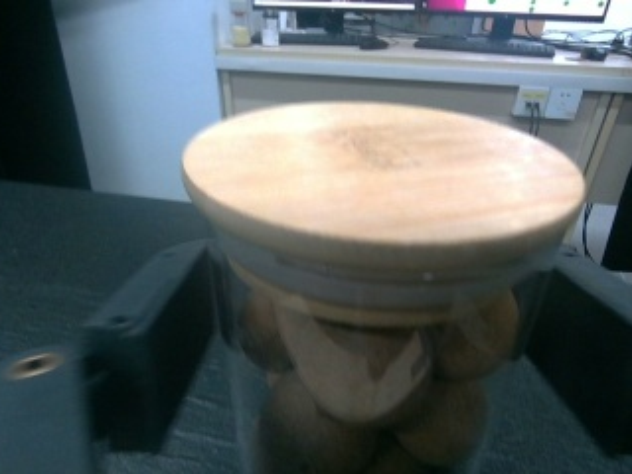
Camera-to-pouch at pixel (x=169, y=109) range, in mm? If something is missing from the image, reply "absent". absent
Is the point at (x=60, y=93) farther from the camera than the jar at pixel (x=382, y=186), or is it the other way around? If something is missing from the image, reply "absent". Between the jar at pixel (x=382, y=186) and the point at (x=60, y=93), the one that lies farther from the camera is the point at (x=60, y=93).
